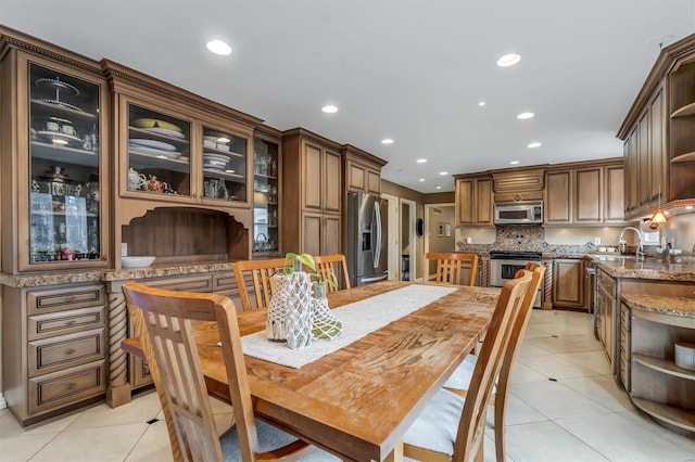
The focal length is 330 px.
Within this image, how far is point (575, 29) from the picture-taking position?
1.86 m

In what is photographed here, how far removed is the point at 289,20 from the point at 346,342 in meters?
1.69

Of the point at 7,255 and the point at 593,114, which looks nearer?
the point at 7,255

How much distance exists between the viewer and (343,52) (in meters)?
2.09

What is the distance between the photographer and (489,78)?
95.3 inches

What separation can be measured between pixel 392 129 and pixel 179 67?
2.11 metres

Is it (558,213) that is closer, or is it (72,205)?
(72,205)

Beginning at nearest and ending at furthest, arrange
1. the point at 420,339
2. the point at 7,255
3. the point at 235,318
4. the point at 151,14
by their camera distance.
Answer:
the point at 235,318 → the point at 420,339 → the point at 151,14 → the point at 7,255

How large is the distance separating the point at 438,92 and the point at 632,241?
4440 millimetres

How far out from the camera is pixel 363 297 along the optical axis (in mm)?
2008

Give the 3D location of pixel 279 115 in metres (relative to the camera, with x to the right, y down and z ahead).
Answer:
(-0.65, -1.12, 3.19)

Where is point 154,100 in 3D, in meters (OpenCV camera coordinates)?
(-1.47, -1.00, 2.52)

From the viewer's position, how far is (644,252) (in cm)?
423

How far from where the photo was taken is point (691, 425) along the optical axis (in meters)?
1.85

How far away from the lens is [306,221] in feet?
12.1

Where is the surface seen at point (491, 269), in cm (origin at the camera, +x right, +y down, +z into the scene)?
(242, 65, 557)

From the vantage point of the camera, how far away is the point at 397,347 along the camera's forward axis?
1116mm

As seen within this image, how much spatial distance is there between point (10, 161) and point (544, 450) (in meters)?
3.48

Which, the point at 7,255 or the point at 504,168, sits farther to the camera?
the point at 504,168

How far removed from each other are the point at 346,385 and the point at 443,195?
26.5 feet

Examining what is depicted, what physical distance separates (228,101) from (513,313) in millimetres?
2770

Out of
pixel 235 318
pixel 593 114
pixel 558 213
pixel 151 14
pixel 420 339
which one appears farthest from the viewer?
pixel 558 213

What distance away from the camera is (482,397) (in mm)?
1051
